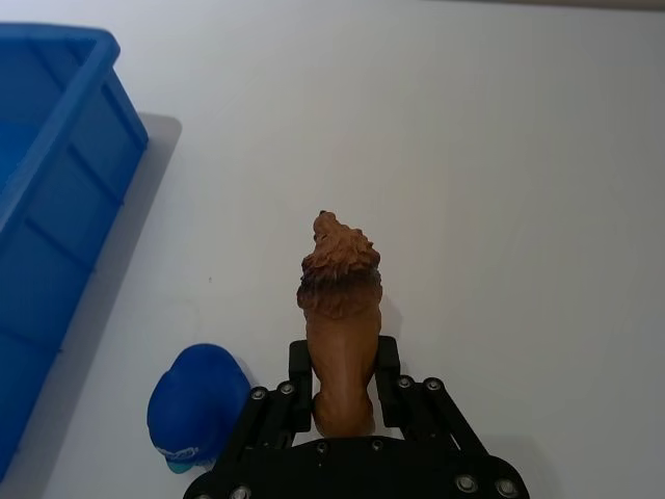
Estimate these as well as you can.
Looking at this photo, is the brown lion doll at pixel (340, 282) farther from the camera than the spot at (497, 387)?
no
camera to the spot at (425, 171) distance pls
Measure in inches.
10.3 inches
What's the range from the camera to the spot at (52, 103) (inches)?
10.6 inches
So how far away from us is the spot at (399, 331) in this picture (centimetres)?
21.2 centimetres
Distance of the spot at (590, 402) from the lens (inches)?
7.5 inches
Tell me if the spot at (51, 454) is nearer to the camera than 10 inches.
yes
